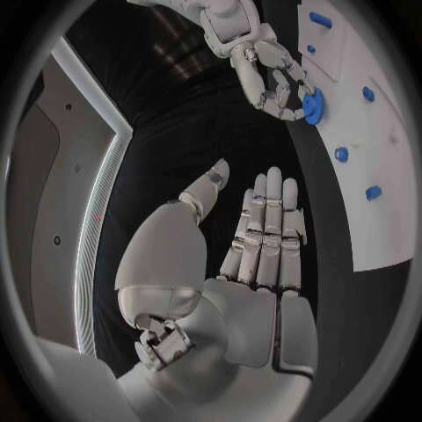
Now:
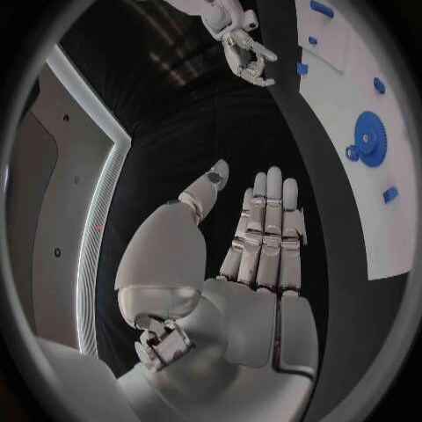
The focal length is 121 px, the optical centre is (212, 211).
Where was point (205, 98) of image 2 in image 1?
[207, 93]
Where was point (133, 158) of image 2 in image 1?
[134, 150]
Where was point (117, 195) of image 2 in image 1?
[117, 186]
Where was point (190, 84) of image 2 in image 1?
[193, 79]
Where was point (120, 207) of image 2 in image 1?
[120, 198]
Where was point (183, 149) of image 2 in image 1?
[184, 143]
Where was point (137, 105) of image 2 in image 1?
[140, 96]
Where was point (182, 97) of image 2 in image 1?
[185, 91]
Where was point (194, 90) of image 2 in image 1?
[197, 85]
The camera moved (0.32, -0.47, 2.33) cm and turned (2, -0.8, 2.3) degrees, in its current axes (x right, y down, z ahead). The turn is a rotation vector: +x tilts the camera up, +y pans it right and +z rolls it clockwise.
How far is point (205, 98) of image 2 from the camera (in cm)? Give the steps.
Match in image 1: (207, 93)
Lens distortion: too large to triangulate
Depth by eye ≈ 101.9 cm
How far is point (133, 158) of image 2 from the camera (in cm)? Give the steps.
Match in image 1: (134, 150)
Lens distortion: too large to triangulate
Depth by eye ≈ 116.9 cm
